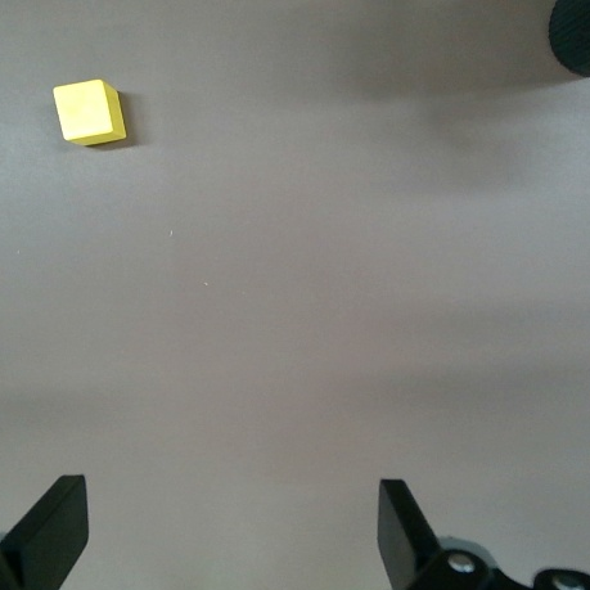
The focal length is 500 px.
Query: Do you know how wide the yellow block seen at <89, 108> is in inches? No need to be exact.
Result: Maybe 2 inches.
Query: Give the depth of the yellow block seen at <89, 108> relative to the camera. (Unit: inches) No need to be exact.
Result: The yellow block seen at <89, 108> sits about 19 inches away.
